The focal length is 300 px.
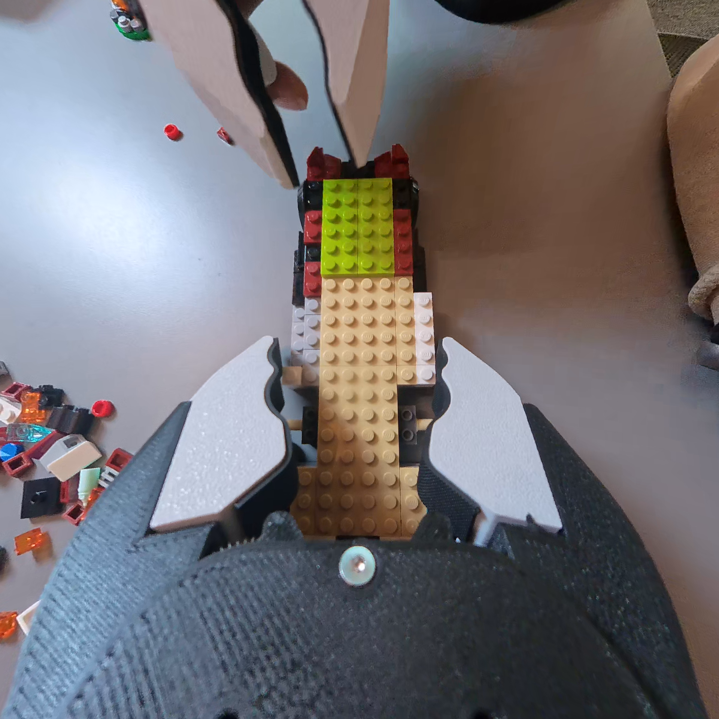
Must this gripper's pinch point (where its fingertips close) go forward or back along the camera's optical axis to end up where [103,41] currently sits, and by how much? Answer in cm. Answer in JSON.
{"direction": "forward", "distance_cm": 5.5}

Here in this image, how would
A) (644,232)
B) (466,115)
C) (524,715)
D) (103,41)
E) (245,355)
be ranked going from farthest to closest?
1. (103,41)
2. (466,115)
3. (644,232)
4. (245,355)
5. (524,715)

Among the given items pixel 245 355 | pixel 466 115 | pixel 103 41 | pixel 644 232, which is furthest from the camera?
pixel 103 41

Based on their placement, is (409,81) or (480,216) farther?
(409,81)

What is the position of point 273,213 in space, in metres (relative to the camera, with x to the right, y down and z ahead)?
(-0.047, -0.081, 0.166)

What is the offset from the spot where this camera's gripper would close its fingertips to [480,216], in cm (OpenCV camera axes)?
(6.5, -6.7, 1.6)

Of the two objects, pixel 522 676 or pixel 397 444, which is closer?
pixel 522 676

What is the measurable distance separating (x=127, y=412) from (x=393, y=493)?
0.13 m

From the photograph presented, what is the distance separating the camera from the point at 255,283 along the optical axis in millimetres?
158

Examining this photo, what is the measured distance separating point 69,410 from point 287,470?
13.6 centimetres

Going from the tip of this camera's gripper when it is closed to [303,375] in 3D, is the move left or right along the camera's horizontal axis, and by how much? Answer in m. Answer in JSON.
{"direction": "left", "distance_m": 0.023}

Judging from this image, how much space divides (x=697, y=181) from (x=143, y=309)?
27.5 cm

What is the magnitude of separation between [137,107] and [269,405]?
22.3cm

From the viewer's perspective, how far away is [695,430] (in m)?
0.13

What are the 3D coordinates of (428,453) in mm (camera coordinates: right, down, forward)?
(17, 23, 74)

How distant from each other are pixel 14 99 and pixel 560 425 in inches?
14.54

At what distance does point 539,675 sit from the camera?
0.04 m

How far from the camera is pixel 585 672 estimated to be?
0.130 ft

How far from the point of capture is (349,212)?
5.35 inches

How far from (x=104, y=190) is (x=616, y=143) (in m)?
0.29

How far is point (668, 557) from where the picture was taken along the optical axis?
0.12 m

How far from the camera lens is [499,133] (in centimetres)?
17.1

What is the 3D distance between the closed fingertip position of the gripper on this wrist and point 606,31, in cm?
24.4

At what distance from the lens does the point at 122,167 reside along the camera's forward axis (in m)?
0.18

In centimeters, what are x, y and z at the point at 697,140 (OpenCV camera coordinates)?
(15.9, -10.3, 14.2)

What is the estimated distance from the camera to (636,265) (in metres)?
0.15

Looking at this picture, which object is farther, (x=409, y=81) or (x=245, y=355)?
(x=409, y=81)
